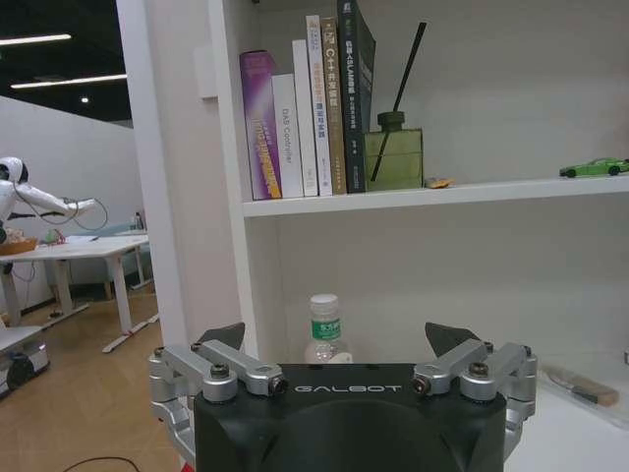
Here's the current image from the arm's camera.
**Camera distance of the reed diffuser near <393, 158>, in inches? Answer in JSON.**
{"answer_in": 23.3}

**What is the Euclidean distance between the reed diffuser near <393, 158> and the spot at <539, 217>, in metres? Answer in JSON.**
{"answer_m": 0.328}

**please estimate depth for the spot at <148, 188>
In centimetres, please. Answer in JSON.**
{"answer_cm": 75.3}

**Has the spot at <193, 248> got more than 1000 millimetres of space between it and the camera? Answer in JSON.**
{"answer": false}

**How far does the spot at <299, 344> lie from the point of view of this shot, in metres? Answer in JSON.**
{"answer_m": 0.781}

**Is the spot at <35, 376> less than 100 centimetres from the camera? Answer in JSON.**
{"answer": false}

